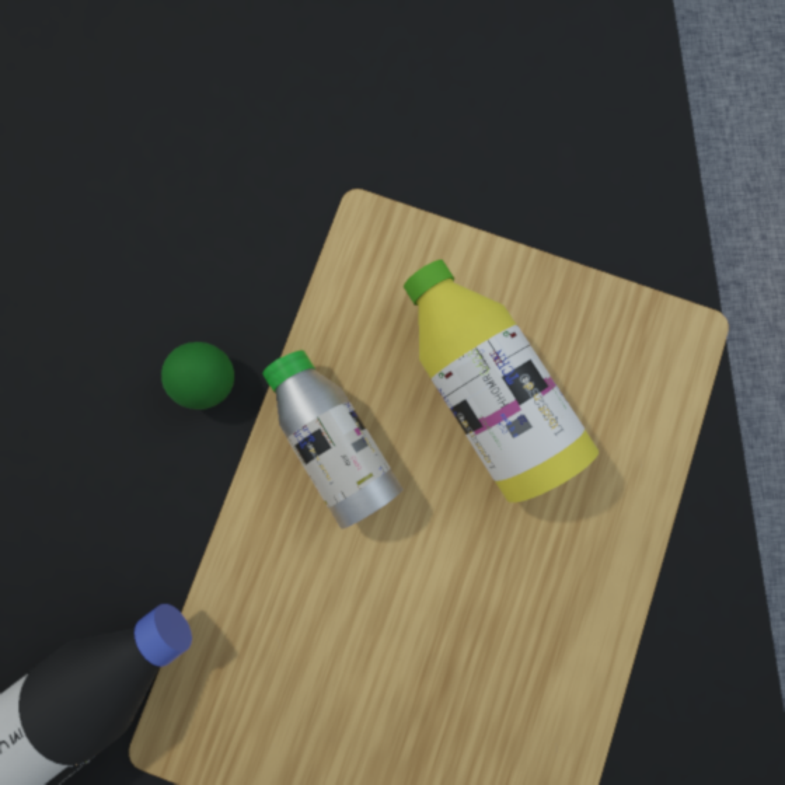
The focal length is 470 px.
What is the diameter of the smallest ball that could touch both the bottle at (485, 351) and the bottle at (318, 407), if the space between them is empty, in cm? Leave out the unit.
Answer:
5.0
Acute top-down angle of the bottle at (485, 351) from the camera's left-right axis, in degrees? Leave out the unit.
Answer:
59
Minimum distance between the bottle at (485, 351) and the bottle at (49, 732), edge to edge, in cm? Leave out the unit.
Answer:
20.3
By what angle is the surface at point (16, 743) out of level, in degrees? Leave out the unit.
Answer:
5
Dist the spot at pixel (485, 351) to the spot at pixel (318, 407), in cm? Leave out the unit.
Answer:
10.0
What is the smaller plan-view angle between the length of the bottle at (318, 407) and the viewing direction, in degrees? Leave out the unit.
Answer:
34
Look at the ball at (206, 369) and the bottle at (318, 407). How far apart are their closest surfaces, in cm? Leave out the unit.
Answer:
2.1
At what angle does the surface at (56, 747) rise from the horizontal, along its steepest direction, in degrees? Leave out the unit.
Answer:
23
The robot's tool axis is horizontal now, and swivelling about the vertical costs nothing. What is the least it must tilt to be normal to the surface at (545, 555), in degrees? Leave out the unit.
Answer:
90
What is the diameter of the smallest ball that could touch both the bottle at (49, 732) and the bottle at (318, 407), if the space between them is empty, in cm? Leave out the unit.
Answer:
10.9
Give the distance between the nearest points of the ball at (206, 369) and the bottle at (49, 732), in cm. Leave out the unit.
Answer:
11.6
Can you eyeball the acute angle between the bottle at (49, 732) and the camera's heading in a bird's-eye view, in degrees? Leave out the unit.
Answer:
51
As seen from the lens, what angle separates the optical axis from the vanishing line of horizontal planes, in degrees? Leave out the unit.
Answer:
84
